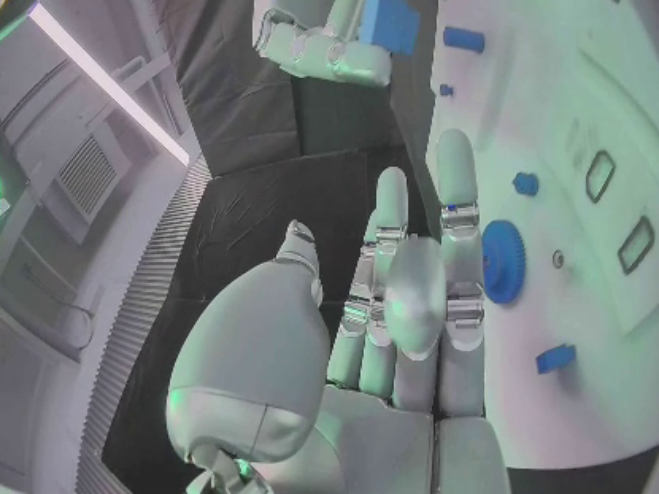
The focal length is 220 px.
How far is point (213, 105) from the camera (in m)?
1.037
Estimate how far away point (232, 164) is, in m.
1.362
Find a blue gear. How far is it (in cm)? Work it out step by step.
Location: (502, 242)
Edge pixels: (504, 221), (504, 304)
Size in pixels = 304 - 221 = 83 px
Physical size ≈ 5.6 cm
Distance = focal length * physical size / size in pixels = 220 * 5.6 / 83 = 14.8 cm
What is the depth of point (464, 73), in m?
0.167
